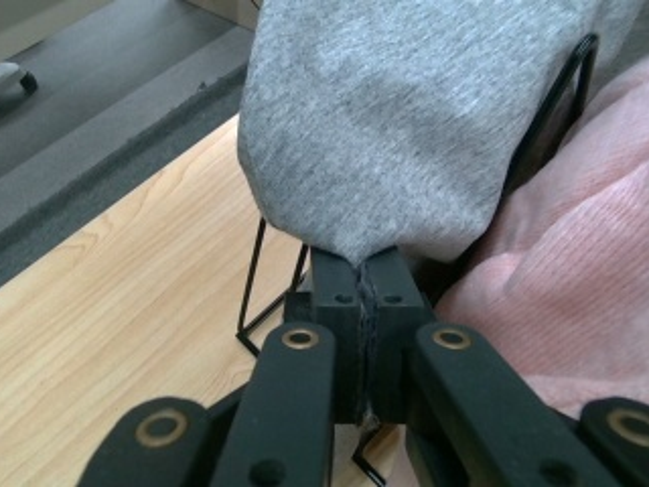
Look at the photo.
Operator: From where the camera is, is the grey cloth @ 402,112 the more distant one compared to point 437,348? Reply YES or NO.
Robot: YES
Operator: From where the camera is, is point 197,199 the more distant one compared to point 420,74? Reply YES or NO.
Robot: YES
Operator: From where the camera is, is point 339,100 the more distant one compared to point 13,122? Reply YES or NO.
Robot: NO
Operator: What's the distance to point 455,90 from the camera position, in cm? Just the number.
Robot: 9.6
